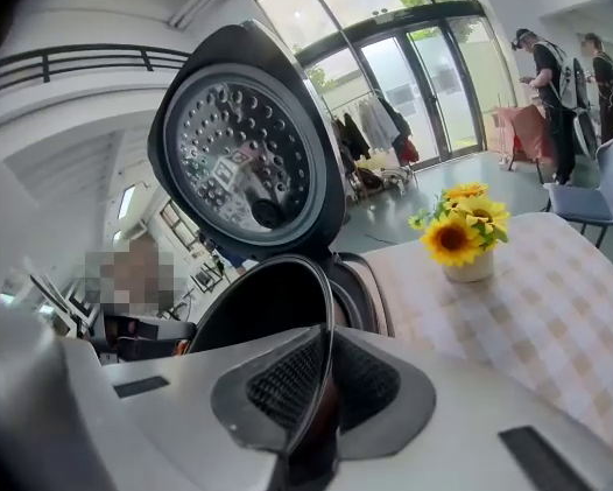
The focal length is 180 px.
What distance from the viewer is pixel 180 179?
0.756 feet

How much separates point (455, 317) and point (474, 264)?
100mm

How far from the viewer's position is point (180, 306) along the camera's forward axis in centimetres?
398.6

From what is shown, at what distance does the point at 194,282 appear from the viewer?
389.7 centimetres

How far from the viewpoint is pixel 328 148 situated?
145 millimetres

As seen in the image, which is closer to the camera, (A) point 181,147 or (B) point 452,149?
(A) point 181,147

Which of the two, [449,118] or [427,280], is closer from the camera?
[427,280]

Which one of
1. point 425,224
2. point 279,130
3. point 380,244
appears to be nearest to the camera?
point 279,130

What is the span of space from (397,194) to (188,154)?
2.65 metres

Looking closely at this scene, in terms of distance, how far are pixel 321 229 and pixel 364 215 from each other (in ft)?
7.50

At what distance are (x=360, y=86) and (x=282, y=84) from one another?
320.6 centimetres

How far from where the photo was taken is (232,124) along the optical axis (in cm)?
16.5

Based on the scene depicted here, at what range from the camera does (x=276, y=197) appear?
218 mm

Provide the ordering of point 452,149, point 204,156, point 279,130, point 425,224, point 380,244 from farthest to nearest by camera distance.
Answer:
1. point 452,149
2. point 380,244
3. point 425,224
4. point 204,156
5. point 279,130

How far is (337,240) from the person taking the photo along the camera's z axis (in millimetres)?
2156

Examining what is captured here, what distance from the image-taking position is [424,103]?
77.00 inches

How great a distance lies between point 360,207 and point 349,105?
157.4cm

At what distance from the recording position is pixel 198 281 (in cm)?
398.7

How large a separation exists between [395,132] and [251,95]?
260.6 centimetres

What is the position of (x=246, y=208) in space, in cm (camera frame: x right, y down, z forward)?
(-8.6, -5.3, 24.5)

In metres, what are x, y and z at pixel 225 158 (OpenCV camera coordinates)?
(-0.093, -0.097, 0.181)

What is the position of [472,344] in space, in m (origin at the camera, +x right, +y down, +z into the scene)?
(0.243, 0.152, 0.175)
